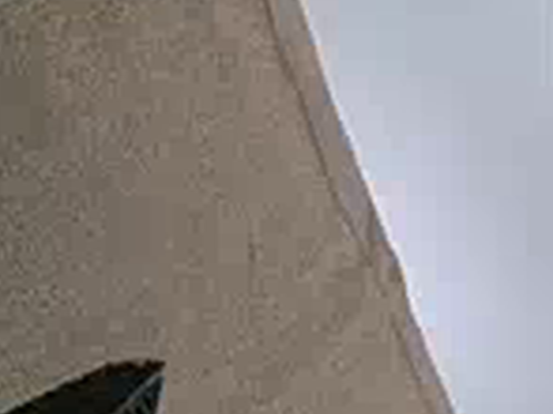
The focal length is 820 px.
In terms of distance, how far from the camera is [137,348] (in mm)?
278

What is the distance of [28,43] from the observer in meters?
0.245

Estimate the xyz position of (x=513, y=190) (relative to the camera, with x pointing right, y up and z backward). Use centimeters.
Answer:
(12.1, 0.8, -40.3)

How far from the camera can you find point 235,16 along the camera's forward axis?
28.5 centimetres

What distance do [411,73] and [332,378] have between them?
131 mm

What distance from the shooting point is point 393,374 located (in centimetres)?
35.6

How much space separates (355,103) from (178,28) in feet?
0.275

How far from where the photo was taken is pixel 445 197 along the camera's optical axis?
0.370m

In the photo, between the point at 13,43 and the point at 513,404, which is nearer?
the point at 13,43

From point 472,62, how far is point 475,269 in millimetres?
100

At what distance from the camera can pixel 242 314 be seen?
30.2 centimetres

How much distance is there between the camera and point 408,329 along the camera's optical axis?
35.7cm

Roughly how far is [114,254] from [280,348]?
7.7 centimetres

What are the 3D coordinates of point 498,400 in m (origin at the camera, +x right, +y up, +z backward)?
(0.114, -0.101, -0.412)

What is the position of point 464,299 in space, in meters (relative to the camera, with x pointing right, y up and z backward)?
(0.090, -0.045, -0.385)

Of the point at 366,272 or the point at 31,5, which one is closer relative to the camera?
the point at 31,5

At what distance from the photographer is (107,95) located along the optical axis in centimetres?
26.1

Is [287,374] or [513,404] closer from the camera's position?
[287,374]

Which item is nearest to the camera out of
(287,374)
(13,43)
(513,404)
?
(13,43)

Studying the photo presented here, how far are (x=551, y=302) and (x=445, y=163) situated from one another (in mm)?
127

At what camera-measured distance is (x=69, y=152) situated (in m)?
0.257

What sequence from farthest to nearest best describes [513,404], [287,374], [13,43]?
[513,404], [287,374], [13,43]

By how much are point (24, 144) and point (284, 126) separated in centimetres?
9.2
